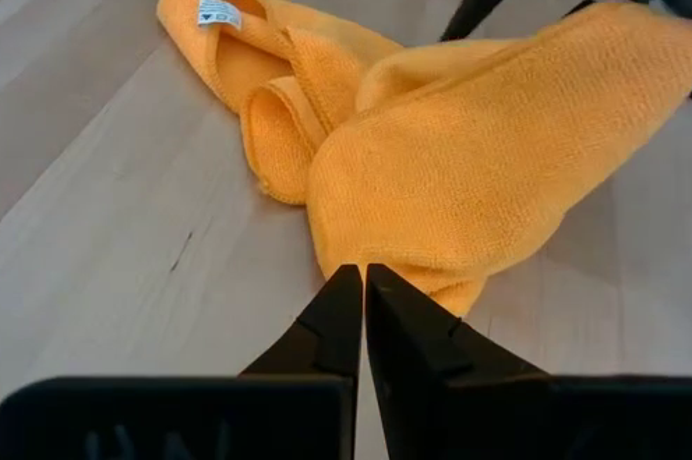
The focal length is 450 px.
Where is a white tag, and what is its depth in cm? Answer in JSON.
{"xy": [218, 13], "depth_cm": 25.1}
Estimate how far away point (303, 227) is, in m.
0.217
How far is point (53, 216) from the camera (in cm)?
19.6
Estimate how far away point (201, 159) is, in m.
0.227
